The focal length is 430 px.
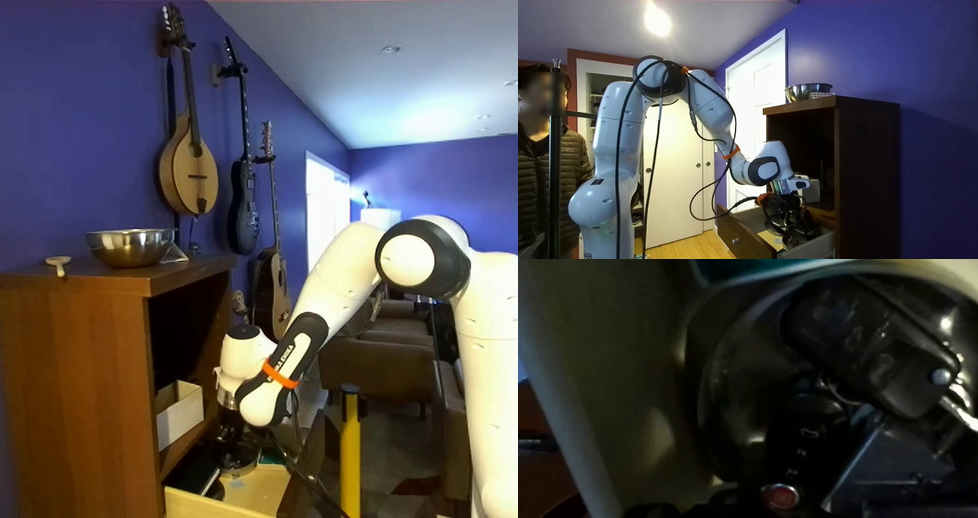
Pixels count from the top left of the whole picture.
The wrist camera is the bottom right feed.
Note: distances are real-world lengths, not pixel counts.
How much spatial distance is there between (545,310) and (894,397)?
0.110 metres

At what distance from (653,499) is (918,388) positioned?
0.339 ft

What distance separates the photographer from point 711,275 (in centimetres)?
14.9

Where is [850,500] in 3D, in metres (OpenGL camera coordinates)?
(0.043, -0.047, -0.172)

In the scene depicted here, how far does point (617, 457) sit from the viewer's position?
0.136 m

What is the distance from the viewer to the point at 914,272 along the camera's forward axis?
133mm

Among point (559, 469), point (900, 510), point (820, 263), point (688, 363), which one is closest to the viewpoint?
point (820, 263)

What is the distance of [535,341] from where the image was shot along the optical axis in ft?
0.355

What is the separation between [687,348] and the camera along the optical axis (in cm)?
17.7

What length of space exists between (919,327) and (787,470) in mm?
76

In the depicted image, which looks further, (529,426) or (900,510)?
(529,426)

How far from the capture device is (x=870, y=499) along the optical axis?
17.1cm

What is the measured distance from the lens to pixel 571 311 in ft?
0.371

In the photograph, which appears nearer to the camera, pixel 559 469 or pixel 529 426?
pixel 559 469

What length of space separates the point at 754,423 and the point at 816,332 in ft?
0.176

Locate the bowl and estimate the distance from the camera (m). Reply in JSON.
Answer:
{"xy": [750, 346], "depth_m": 0.169}

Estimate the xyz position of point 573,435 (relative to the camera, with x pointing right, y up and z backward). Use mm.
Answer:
(-47, -13, -122)

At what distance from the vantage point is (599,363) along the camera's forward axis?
124mm
